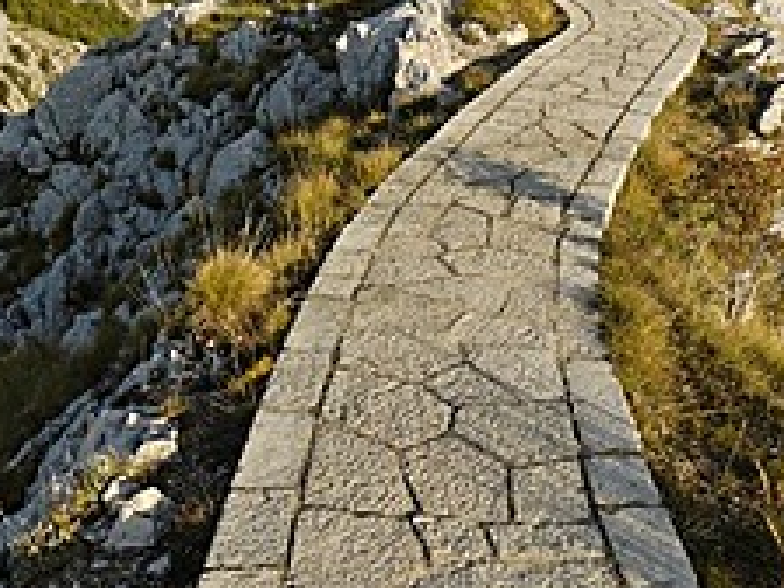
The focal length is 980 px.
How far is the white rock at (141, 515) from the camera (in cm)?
375.4
